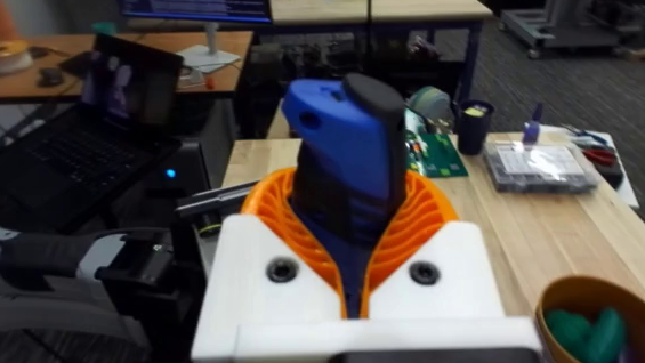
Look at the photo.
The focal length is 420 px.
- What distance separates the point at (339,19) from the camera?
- I'd say 1959 mm.
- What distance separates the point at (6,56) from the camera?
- I'd say 1719 mm.
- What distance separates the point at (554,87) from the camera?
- I'd say 3429 mm.
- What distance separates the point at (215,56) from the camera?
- I'd say 1692 mm.
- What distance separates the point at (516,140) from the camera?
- I'd say 1021 mm.
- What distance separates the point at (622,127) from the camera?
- I'd say 2807 mm.
